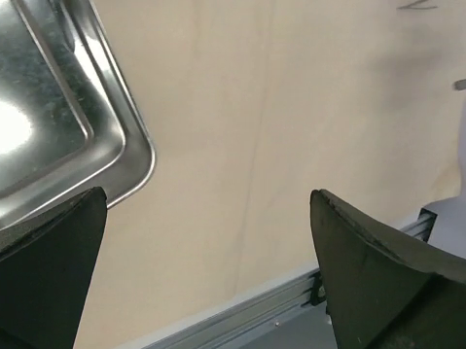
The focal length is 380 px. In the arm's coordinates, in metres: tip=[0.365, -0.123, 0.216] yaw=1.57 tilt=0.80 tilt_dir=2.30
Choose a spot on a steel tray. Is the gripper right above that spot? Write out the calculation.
Steel tray: at (11, 80)
Spot straight below the gripper: (65, 97)
Offset right in the picture: about -0.036 m
Offset up in the picture: about 0.018 m
Picture right, in the arm's axes = (cos(yaw), sin(yaw)) = (cos(1.57), sin(1.57)) = (0.001, 1.000)
Picture up, in the arm's axes = (-sin(yaw), cos(yaw)) = (-1.000, 0.001)
Move = offset right * picture right + offset up * picture up = -0.036 * (0.001, 1.000) + 0.018 * (-1.000, 0.001) = (-0.018, -0.036) m
Target = tip + move = (0.365, -0.123) + (-0.018, -0.036) = (0.347, -0.159) m
Length of the move = sqrt((-0.018)^2 + (-0.036)^2) = 0.040 m
Lined up (within 0.02 m)? 0.040 >= 0.02, so no
